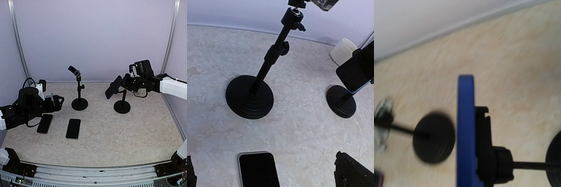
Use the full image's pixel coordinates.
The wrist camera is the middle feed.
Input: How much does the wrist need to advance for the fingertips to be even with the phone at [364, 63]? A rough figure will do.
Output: 10 in
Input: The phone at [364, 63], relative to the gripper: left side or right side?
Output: right
